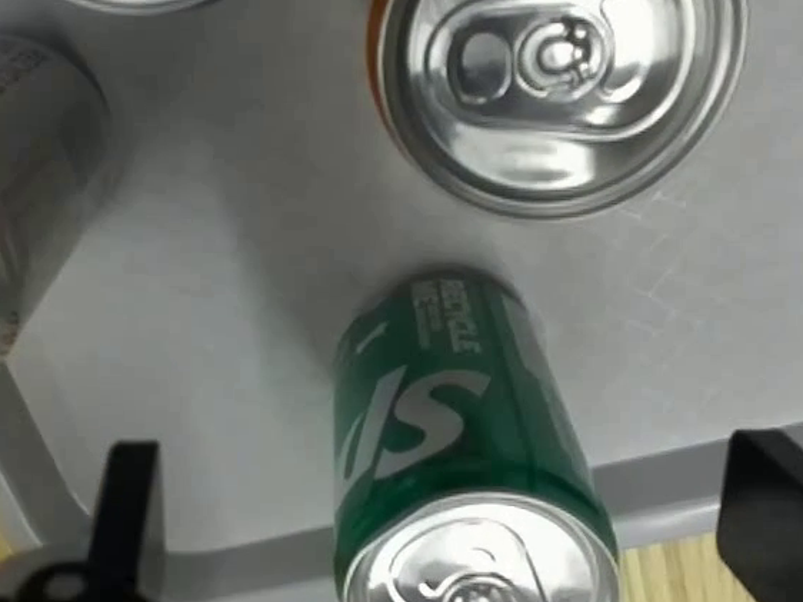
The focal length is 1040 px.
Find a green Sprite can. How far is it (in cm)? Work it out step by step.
Position in the image: (475, 562)
Opposite edges: (337, 513), (585, 461)
Size in the image = √((585 − 337)² + (513 − 461)²) = 253 px
Real size ≈ 5.2 cm
Distance from the camera = focal length × real size ÷ size in the image = 1040 × 5.2 ÷ 253 = 21.4 cm
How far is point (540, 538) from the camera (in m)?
0.198
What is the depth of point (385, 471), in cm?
21.3
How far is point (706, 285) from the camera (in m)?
0.281
